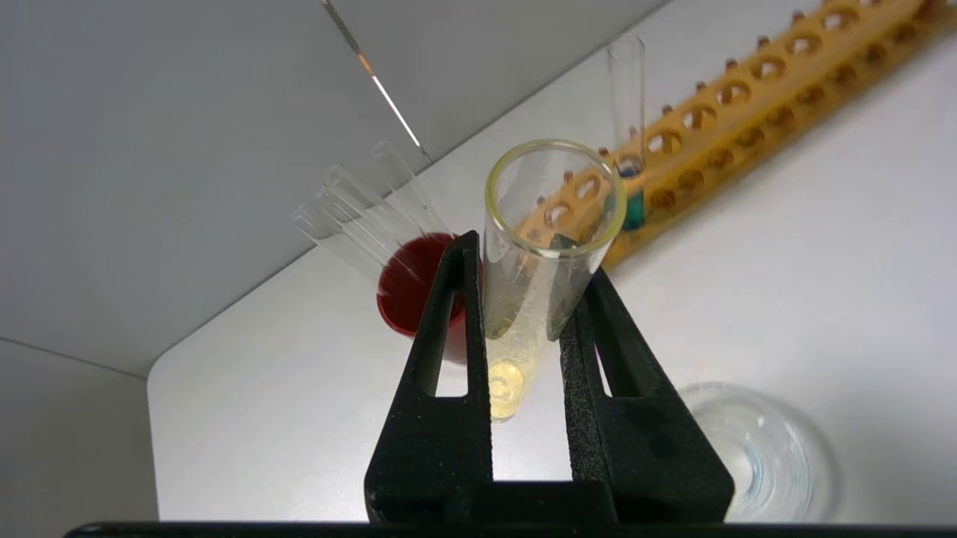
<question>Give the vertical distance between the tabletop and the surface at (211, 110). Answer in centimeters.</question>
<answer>Approximately 18.3 centimetres.</answer>
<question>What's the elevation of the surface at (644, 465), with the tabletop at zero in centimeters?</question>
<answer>Approximately 29.1 centimetres.</answer>
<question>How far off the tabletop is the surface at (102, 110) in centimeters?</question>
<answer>Approximately 22.7 centimetres.</answer>
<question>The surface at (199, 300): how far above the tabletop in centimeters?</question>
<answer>Approximately 3.0 centimetres.</answer>
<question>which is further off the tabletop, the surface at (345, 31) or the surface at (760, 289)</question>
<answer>The surface at (345, 31).</answer>
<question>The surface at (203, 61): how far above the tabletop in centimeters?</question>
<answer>Approximately 21.5 centimetres.</answer>
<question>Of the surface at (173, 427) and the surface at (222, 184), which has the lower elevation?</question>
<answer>The surface at (173, 427).</answer>
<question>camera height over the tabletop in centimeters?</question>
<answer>Approximately 37.0 centimetres.</answer>
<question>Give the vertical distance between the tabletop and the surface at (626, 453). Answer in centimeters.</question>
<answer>Approximately 29.0 centimetres.</answer>
